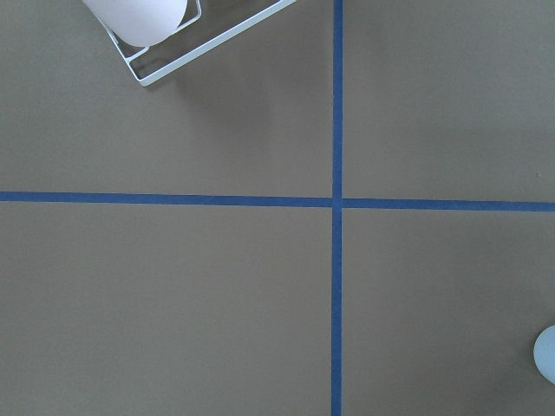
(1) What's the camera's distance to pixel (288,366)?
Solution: Somewhere near 39.8 cm.
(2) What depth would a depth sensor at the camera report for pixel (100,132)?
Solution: Roughly 42.2 cm.
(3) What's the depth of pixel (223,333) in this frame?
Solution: It's 40.2 cm away.
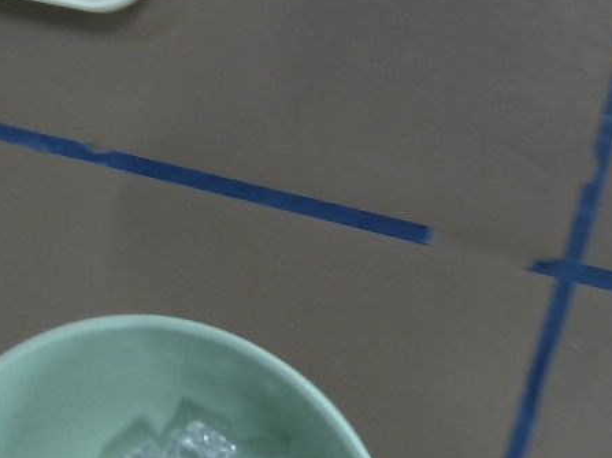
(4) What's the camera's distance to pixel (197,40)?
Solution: Somewhere near 36.1 cm.
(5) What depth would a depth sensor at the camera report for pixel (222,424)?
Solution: Roughly 20.8 cm.
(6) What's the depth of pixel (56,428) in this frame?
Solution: It's 20.3 cm away.
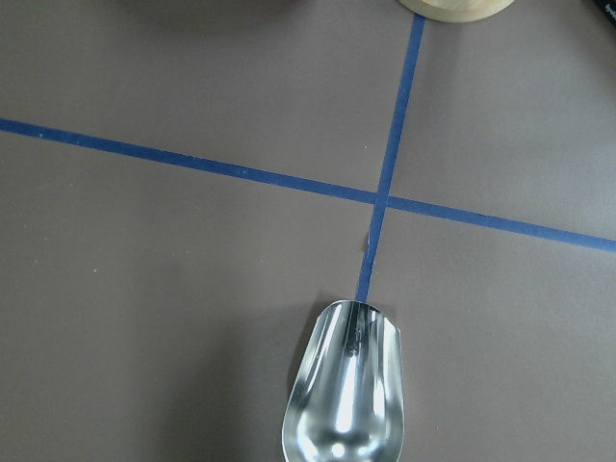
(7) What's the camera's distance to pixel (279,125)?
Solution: Somewhere near 37.1 cm.
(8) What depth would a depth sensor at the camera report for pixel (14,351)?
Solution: Roughly 37.0 cm.
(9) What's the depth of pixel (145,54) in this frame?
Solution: It's 36.5 cm away.
